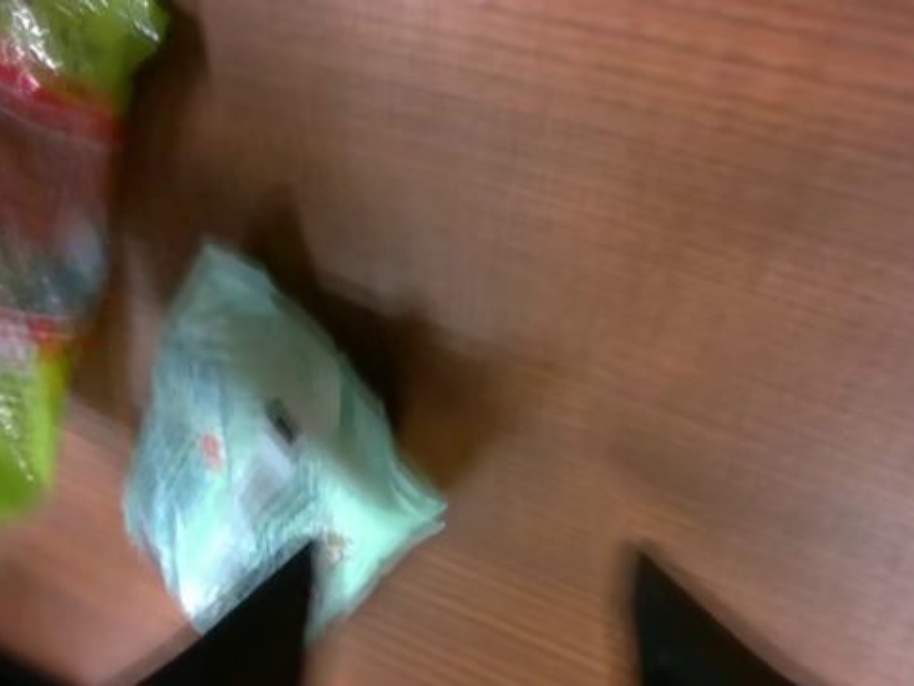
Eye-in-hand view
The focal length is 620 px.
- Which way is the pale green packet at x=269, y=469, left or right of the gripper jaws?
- Left
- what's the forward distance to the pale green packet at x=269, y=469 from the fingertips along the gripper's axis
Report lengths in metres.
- 0.038m
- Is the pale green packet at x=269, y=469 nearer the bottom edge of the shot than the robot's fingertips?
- No
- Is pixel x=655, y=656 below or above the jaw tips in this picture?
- Below
